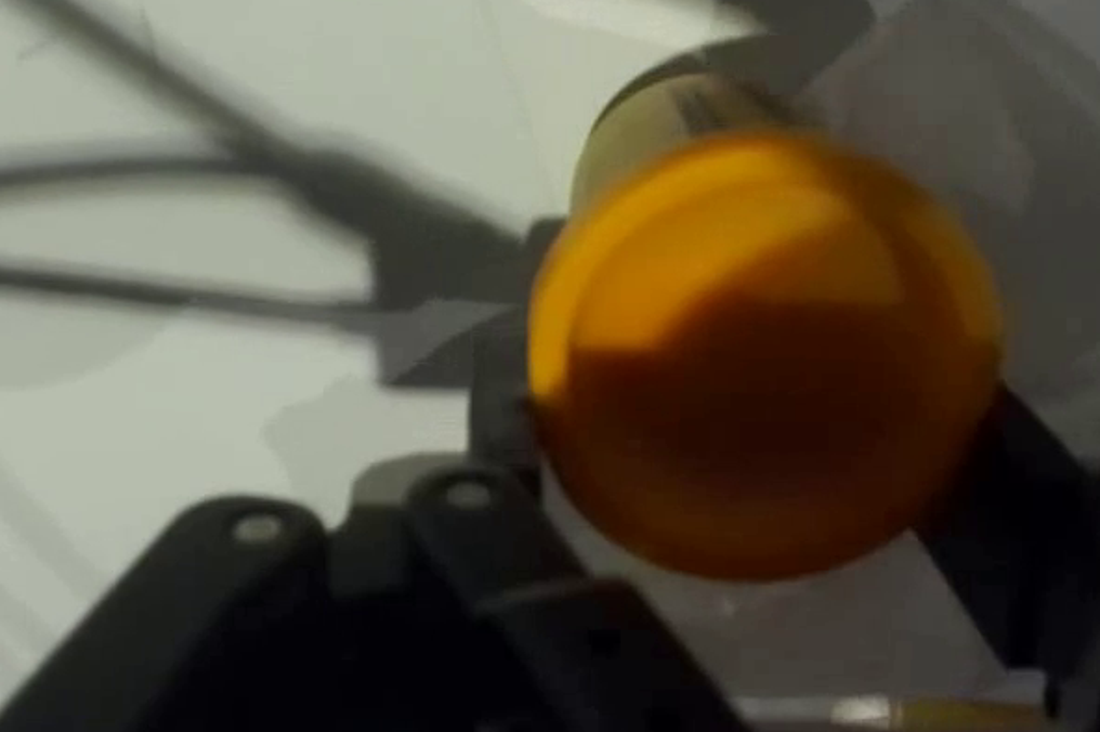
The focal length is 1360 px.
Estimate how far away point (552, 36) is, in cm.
20.3
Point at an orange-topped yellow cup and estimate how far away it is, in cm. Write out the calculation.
Pixel: (764, 305)
Opposite edges: (551, 255), (961, 460)
Apparent size = √((961 - 551)² + (460 - 255)²) = 458 px
Real size ≈ 5.0 cm
Distance = focal length × real size / apparent size = 1360 × 5.0 / 458 = 14.8 cm
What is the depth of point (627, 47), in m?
0.203
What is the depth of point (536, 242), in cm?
21.8
